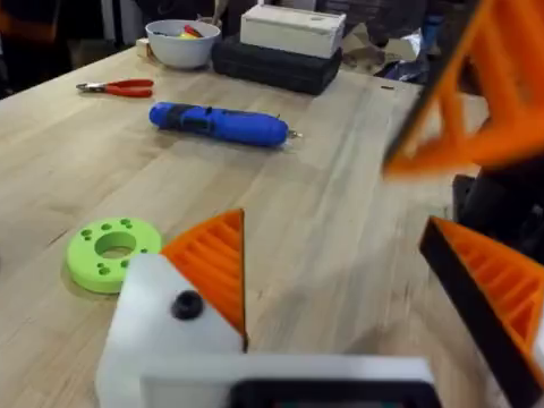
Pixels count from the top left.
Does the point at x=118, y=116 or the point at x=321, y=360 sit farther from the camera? the point at x=118, y=116
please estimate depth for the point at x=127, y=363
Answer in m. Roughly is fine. 0.11 meters
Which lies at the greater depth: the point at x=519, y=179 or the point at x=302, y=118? the point at x=302, y=118
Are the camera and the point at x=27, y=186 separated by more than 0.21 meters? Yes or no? yes
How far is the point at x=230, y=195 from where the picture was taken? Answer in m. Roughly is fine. 0.50 meters
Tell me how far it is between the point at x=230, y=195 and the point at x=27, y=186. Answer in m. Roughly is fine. 0.24 meters
